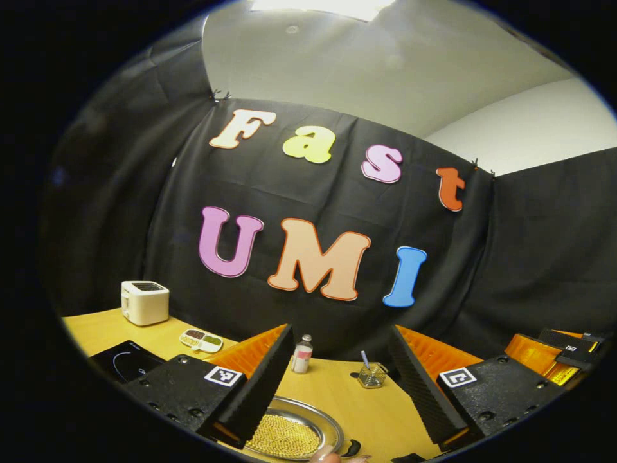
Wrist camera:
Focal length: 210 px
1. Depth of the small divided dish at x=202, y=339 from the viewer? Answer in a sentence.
The range from the camera to the small divided dish at x=202, y=339 is 25.2 inches.
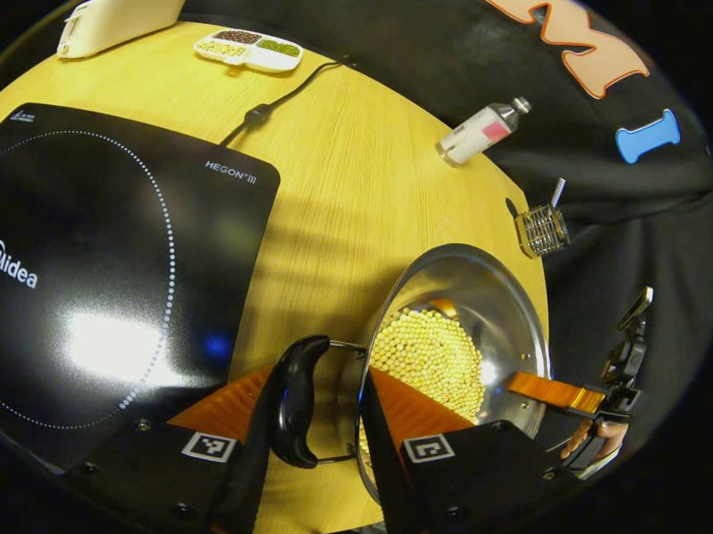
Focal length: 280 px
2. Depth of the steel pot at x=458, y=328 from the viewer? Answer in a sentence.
The range from the camera to the steel pot at x=458, y=328 is 10.4 inches.
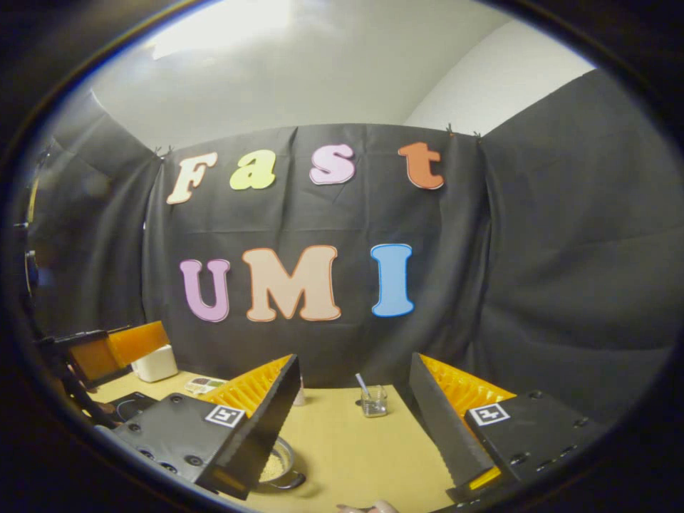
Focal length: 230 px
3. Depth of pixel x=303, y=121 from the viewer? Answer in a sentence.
The range from the camera to pixel x=303, y=121 is 83.8 inches.
